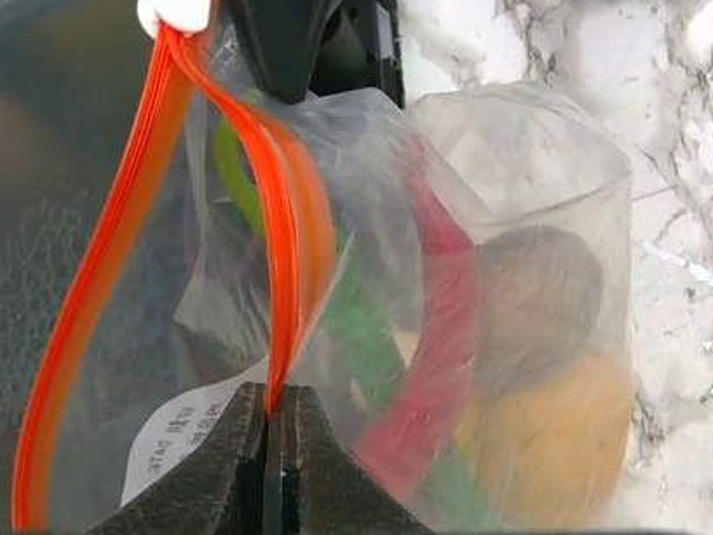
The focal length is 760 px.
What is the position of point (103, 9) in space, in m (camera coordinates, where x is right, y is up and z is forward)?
(-0.245, 0.249, 0.727)

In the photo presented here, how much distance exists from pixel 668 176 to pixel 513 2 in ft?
0.58

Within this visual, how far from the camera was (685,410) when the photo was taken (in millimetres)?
390

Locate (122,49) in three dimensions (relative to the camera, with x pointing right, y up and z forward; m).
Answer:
(-0.215, 0.199, 0.688)

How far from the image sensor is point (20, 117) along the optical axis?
0.71 metres

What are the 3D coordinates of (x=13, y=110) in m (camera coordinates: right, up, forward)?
(-0.332, 0.151, 0.716)

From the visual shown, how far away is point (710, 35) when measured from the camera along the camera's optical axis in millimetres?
476

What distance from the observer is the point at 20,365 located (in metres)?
0.57

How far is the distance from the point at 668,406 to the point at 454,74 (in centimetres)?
26.7

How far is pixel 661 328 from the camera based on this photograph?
16.23 inches

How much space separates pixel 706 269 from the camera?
41.7cm

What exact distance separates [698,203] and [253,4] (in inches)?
13.07

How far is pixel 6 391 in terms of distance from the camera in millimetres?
568

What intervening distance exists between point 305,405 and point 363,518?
0.05 m

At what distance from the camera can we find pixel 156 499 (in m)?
0.09

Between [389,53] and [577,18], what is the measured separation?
134 mm

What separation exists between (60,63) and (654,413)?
0.61 metres

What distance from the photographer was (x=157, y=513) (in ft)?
0.26
